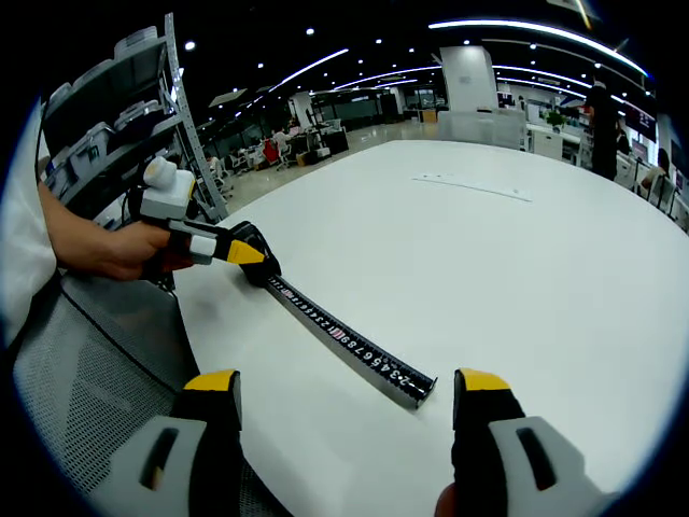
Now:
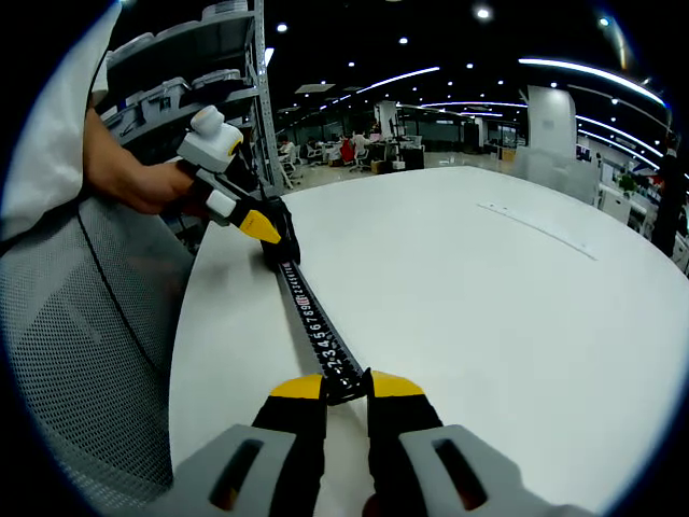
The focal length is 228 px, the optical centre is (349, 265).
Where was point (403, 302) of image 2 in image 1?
[381, 280]
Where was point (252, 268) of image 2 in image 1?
[241, 290]
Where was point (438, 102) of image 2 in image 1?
[351, 82]
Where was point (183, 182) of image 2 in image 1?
[161, 237]
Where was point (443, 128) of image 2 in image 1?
[359, 105]
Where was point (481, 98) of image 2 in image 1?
[394, 68]
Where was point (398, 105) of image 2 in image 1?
[312, 93]
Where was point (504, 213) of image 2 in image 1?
[440, 181]
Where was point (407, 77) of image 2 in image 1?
[316, 65]
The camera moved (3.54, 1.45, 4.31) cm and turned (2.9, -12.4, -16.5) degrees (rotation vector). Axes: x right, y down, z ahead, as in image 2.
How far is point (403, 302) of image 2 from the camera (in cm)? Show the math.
Same point in image 1: (381, 280)
Lens distortion: small
With the camera's turn undone = (381, 280) rotated by (-2.9, 12.4, 16.5) degrees = (426, 309)
Disparity in x = 426 - 403 = 23 px
Pixels from centre = 426 - 349 = 77 px
Depth = (focal length × move right - pixels from centre × move ahead) / disparity = (228 × 3.54 - 77 × 4.31) / 23 = (807.12 - 331.87) / 23 = 475.25 / 23 = 20.7 cm
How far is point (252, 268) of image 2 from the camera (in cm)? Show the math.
Same point in image 1: (241, 290)
Lens distortion: too large to triangulate
Depth ≈ 30.1 cm
